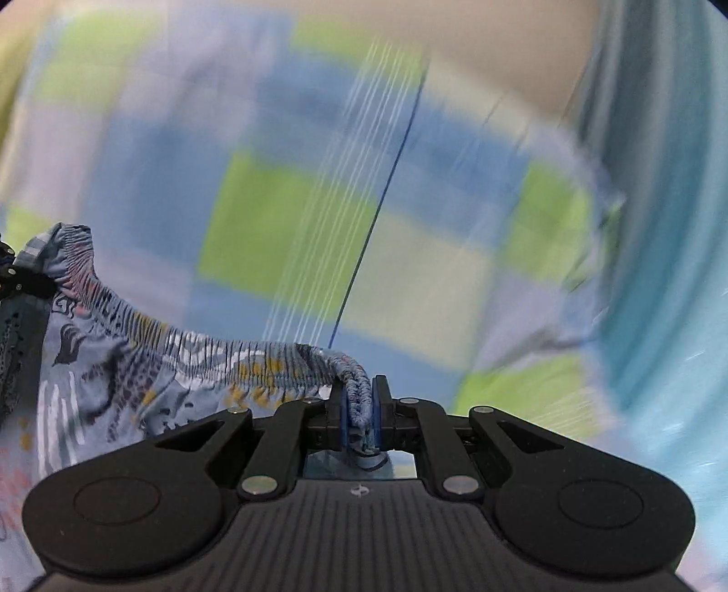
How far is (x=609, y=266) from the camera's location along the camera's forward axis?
365 millimetres

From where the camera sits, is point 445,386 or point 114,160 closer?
point 114,160

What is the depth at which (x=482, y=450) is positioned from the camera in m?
0.074

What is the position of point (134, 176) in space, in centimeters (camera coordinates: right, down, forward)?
(-22.2, -12.7, 26.4)

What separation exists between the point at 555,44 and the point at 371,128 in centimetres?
60.7

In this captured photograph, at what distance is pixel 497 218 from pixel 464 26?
48.4 cm

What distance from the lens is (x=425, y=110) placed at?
0.300m

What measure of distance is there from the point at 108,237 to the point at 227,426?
31.7 centimetres

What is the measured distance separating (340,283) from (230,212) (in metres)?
0.129

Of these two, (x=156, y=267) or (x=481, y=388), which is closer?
(x=156, y=267)

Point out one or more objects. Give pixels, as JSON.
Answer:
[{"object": "beige wall", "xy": [500, 27]}, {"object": "light blue curtain", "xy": [673, 227]}, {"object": "gathered waistband", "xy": [204, 350]}]

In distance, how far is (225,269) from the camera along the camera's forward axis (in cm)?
31.4

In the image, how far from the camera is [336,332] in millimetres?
349

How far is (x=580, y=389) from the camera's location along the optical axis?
0.976 feet

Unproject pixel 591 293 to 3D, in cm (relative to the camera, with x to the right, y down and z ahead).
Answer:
(28.5, -1.6, 35.1)

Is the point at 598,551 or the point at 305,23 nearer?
the point at 598,551

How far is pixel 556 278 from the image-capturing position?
343 mm

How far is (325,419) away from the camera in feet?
0.310
